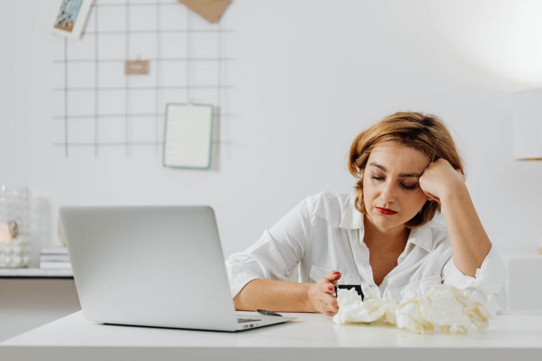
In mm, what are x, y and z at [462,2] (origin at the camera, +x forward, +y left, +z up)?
(2570, -813, 758)

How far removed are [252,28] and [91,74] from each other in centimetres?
75

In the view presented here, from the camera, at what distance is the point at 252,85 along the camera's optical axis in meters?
2.65

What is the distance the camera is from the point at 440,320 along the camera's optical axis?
0.87 m

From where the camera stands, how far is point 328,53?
2621mm

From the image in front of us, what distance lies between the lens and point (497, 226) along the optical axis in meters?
2.54

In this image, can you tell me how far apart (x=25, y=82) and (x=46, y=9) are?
0.34 m

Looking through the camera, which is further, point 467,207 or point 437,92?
point 437,92

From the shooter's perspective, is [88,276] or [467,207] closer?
[88,276]

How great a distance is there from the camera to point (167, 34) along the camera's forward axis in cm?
268

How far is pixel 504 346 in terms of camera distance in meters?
0.77

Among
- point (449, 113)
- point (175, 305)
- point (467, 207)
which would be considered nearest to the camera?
point (175, 305)

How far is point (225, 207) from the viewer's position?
2646 millimetres

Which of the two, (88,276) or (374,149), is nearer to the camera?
(88,276)

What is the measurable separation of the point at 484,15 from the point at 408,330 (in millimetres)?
2019

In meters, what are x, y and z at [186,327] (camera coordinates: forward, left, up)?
(0.93, 0.13, -0.23)

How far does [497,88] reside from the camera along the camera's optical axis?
2.56 m

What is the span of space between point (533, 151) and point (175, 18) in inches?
62.4

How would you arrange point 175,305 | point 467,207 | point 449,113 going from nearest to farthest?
point 175,305 < point 467,207 < point 449,113

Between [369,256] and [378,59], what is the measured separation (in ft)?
4.08

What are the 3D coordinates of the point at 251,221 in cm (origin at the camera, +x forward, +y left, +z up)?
(263, 9, -18)

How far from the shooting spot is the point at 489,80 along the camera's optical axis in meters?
2.57

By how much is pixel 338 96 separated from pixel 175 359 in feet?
6.45
